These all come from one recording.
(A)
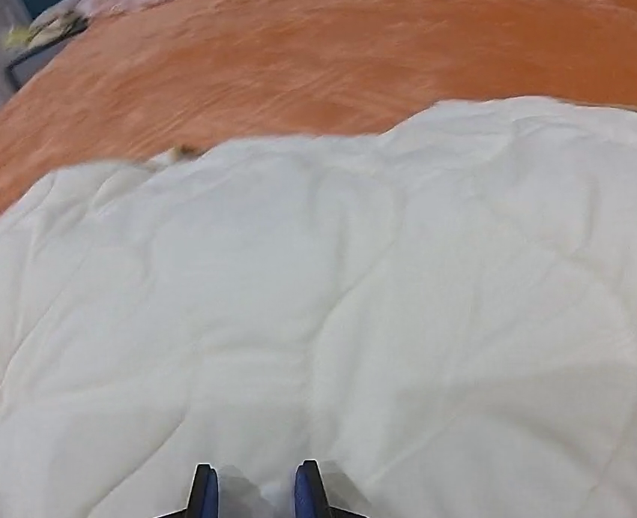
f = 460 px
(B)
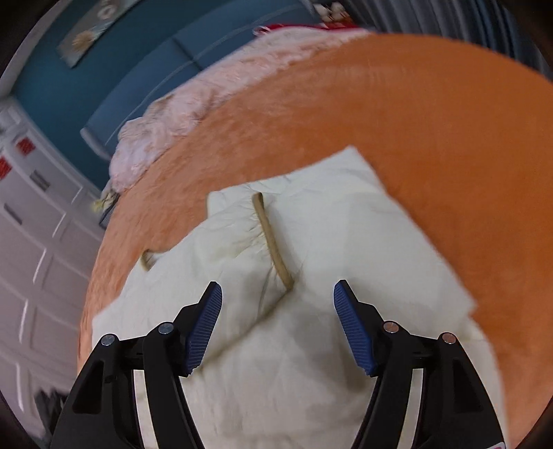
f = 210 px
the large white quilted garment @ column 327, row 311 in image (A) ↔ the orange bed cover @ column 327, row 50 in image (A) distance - 41.7 cm.
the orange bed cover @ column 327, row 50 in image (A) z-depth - 48.7 cm.
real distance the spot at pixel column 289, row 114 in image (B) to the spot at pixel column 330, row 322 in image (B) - 41.1 cm.
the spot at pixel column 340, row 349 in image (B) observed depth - 11.6 cm.
